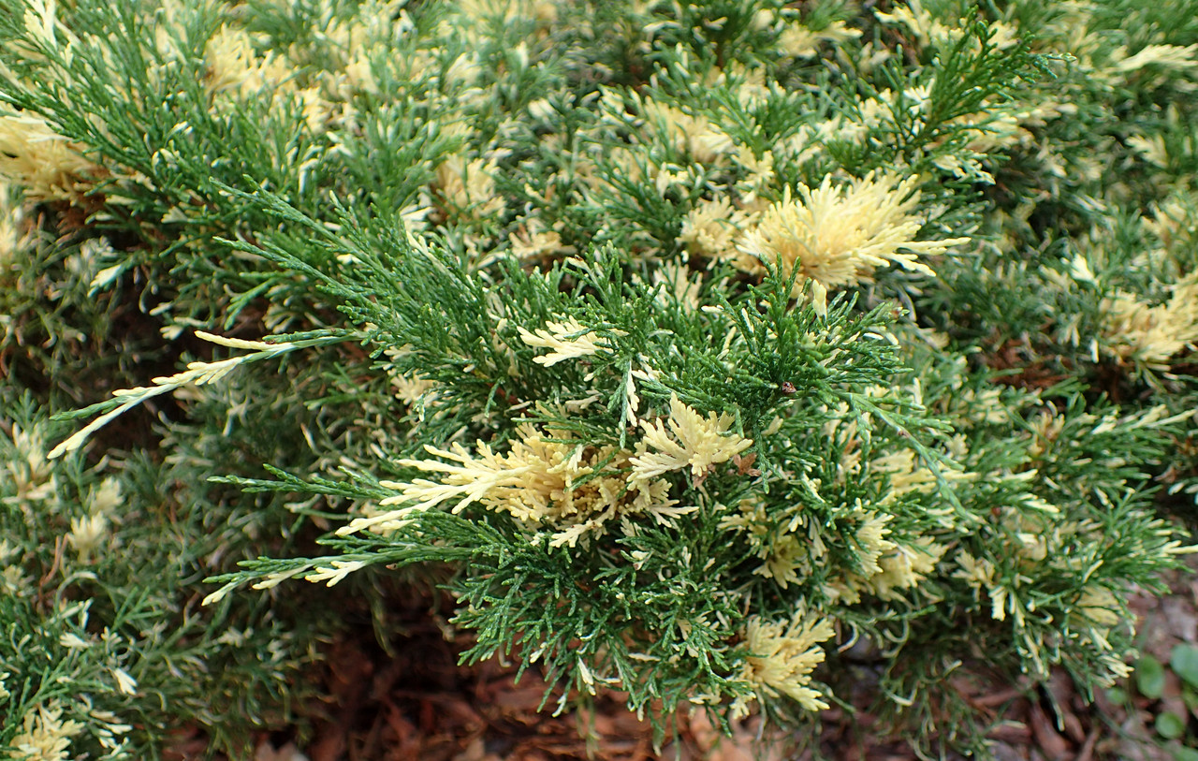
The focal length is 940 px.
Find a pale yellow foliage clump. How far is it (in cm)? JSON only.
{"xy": [564, 477], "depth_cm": 31.4}
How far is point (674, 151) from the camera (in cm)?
39.2
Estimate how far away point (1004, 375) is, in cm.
41.9
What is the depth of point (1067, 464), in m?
0.381
